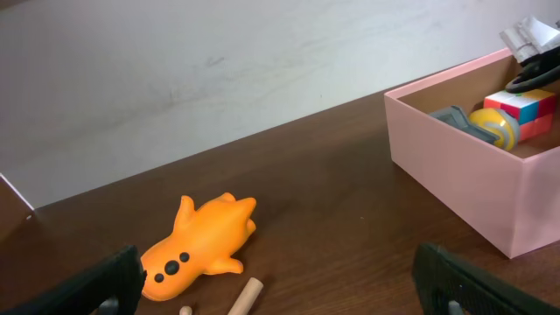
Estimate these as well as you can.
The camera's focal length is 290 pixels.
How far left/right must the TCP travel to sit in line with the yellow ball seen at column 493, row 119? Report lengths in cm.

right by 24.9 centimeters

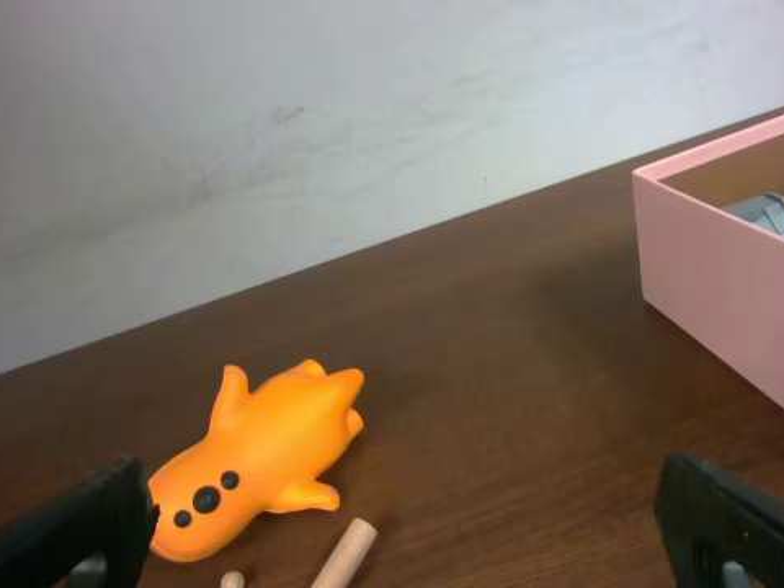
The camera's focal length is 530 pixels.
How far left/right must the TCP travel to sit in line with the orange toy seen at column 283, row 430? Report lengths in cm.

left by 7.3 centimeters

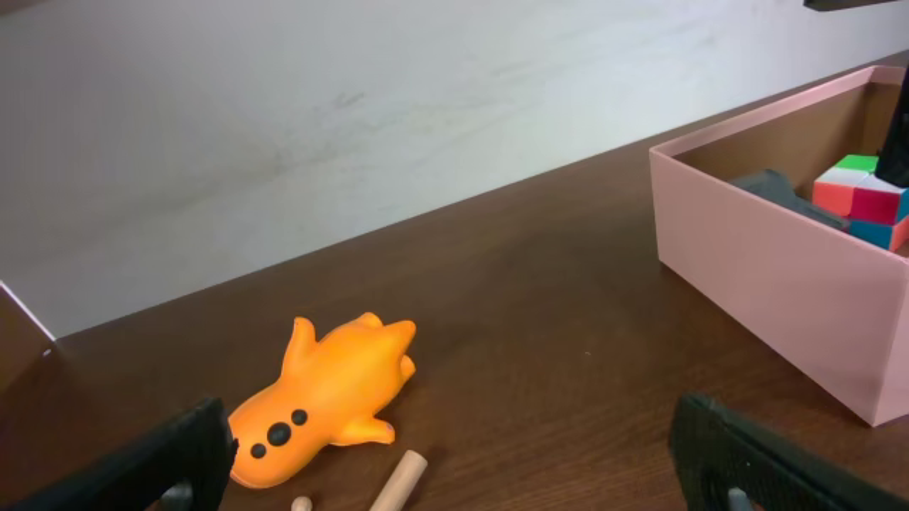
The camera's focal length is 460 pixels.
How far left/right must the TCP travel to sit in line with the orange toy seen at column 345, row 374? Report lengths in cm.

left by 7.3 centimeters

